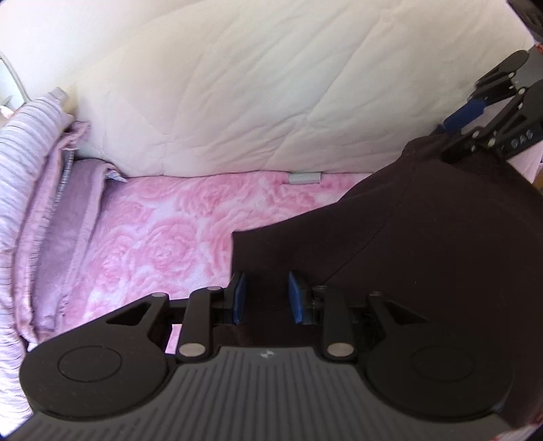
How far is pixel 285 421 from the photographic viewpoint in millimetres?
38

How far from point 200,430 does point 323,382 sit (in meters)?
0.029

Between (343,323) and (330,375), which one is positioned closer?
(330,375)

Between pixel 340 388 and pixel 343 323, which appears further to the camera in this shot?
pixel 343 323

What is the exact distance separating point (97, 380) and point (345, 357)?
0.207 feet

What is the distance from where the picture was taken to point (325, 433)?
0.035m

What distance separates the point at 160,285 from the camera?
1.338ft

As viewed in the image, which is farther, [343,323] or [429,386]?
[343,323]

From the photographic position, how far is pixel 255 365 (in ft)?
0.179

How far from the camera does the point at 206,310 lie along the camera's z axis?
0.273ft

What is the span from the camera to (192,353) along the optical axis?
58 millimetres

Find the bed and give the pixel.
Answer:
[163,221]

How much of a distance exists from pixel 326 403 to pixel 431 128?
13.70 inches

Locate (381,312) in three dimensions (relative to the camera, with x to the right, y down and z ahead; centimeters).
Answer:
(3.8, 3.1, 7.7)

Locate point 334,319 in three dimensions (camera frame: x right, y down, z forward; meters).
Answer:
(0.021, 0.032, 0.078)

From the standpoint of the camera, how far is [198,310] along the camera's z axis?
0.083 metres

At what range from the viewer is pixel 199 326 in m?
0.072
